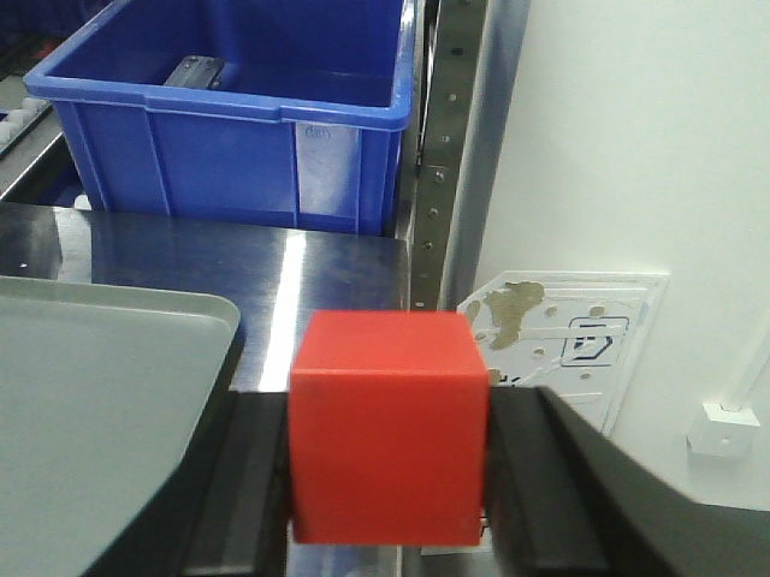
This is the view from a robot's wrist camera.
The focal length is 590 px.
**Question:** To blur out the tray at (x=111, y=367) for privacy, which half of the image can stay sharp, left or right?
**Answer:** right

**Question:** Would the tray at (x=111, y=367) sit on the left once the photo is rotated through 180 degrees?
**Answer:** no

